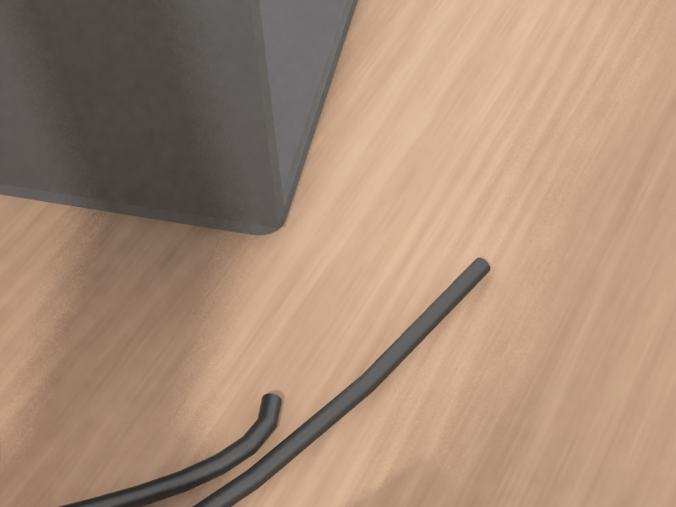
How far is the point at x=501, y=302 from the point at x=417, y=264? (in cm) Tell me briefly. Estimated: 3.2 cm.
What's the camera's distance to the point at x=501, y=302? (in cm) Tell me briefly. Roughly 50.8 cm.
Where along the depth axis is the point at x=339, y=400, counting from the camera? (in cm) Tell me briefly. Its depth is about 47.0 cm.
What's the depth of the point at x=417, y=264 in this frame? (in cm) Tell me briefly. Its depth is about 51.9 cm.
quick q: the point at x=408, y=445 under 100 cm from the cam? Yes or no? Yes.
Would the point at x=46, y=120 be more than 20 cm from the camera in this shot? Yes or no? Yes.
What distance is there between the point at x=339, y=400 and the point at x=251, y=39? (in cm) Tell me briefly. About 11.6 cm, straight-line.
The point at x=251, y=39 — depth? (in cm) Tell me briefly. Estimated at 43.0 cm.
